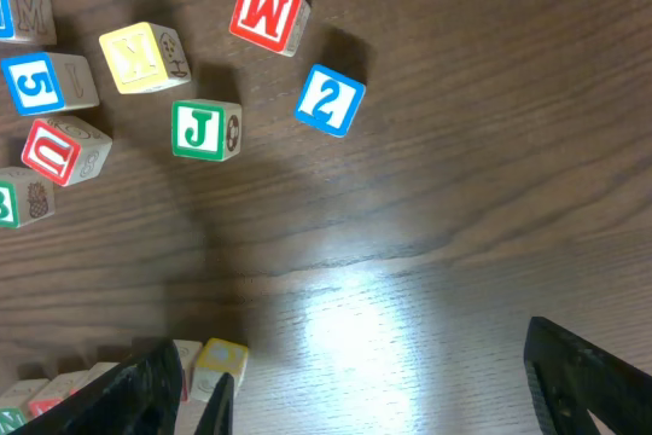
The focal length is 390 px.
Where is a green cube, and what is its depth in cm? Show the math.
Location: (205, 120)
Edge pixels: (173, 129), (241, 131)
Apparent span = √((241 − 173)² + (131 − 129)²) = 68 px
Real span ≈ 3.7 cm
Distance = focal length × real span / apparent span = 390 × 3.7 / 68 = 21.2 cm
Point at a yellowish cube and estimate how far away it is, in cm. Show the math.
Location: (141, 47)
Edge pixels: (110, 69), (182, 46)
Apparent span = √((182 − 110)² + (69 − 46)²) = 76 px
Real span ≈ 4.1 cm
Distance = focal length × real span / apparent span = 390 × 4.1 / 76 = 21.0 cm
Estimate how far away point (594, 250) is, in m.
0.248
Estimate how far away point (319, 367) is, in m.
0.294
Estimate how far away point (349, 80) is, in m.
0.200
